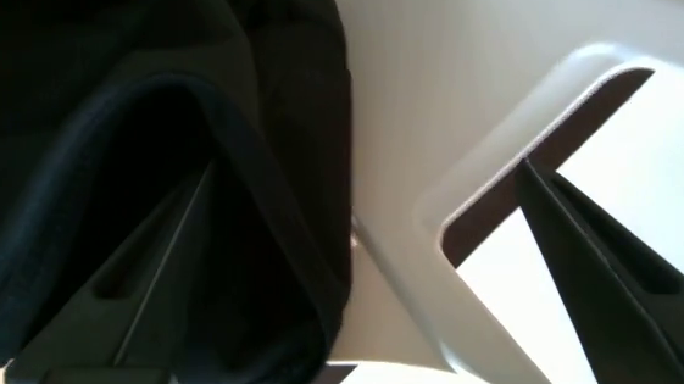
the spot at x=407, y=163 observed depth (inches): 7.5
farther one between the spot at x=668, y=21 and the spot at x=548, y=10: spot at x=548, y=10
camera-to-spot at x=641, y=11 distance (inches): 6.5
measured depth of the spot at x=474, y=129 (inches): 7.6
the spot at x=417, y=222 distance from lens (inches): 6.9
the spot at x=409, y=183 distance from lens (inches): 7.3
